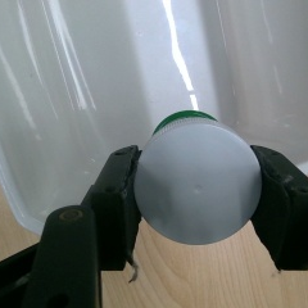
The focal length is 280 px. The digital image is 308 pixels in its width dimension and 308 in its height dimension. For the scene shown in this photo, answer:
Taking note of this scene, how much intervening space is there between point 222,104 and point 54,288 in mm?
236

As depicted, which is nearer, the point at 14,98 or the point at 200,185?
the point at 200,185

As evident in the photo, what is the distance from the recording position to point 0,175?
13.4cm

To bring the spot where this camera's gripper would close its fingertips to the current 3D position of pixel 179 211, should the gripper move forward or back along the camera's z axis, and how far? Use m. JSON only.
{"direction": "back", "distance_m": 0.024}

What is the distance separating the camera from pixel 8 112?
154mm

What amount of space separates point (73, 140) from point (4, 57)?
3.85 inches

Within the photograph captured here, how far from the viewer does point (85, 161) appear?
262 mm

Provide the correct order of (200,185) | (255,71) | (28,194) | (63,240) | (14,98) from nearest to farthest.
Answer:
(63,240) < (200,185) < (28,194) < (14,98) < (255,71)

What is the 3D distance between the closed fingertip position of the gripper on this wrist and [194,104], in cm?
15.8

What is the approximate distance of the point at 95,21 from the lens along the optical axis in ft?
0.798

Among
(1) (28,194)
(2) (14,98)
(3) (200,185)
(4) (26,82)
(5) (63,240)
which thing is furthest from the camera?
(4) (26,82)

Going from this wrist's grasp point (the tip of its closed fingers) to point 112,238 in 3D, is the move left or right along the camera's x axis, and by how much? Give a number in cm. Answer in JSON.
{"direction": "left", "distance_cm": 2.7}

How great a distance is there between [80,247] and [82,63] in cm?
21.8

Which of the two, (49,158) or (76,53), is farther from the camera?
(76,53)

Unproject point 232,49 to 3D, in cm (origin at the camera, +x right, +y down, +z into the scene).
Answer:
(7.2, -9.6, 25.0)

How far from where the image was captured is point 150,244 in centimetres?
28.2

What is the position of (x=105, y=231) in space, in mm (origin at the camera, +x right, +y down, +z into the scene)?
(-13, 21, 75)

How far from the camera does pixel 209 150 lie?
0.084m

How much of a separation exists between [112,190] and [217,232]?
3.7 cm

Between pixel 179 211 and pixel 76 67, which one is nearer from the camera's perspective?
pixel 179 211

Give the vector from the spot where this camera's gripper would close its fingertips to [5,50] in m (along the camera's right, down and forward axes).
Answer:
(-0.108, -0.071, 0.067)

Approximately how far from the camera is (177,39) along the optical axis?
0.249m

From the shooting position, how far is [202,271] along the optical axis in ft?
0.950

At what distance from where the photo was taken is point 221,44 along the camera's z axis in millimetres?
251

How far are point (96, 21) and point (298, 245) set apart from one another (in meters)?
0.237

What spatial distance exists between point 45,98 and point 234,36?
0.569ft

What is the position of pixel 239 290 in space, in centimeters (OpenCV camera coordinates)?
(9.3, 14.8, 29.6)
